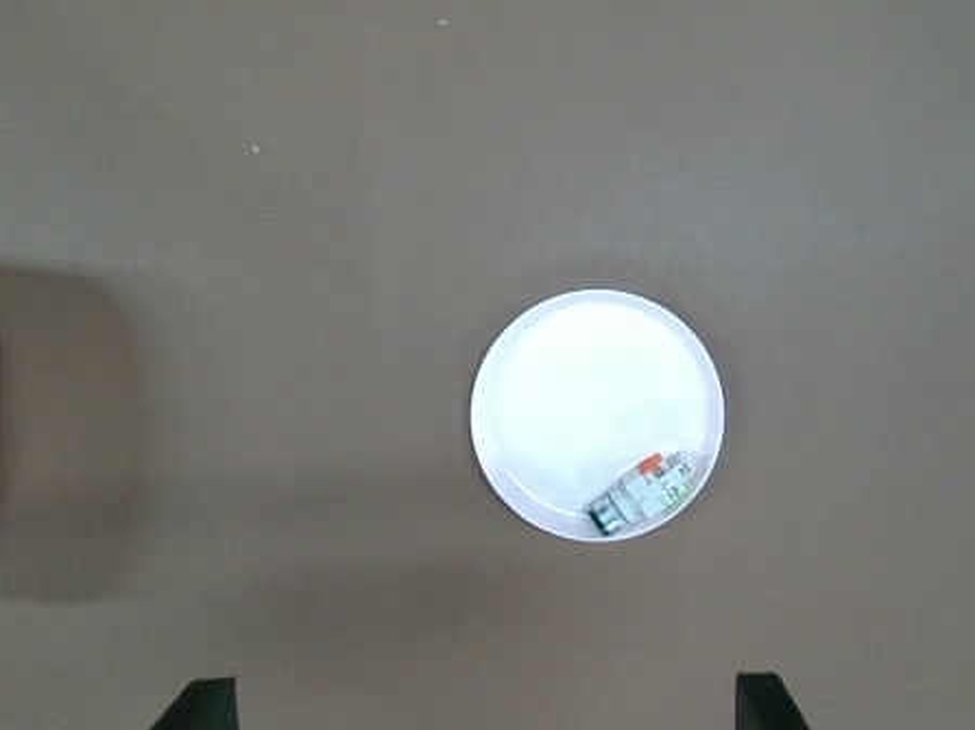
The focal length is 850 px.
check: width of the white plate at <598, 382> < 75 millimeters?
A: No
B: Yes
Answer: A
How far does the white plate at <598, 382> lie from the point of view of this shot?
A: 1077 millimeters
B: 628 millimeters
Answer: B
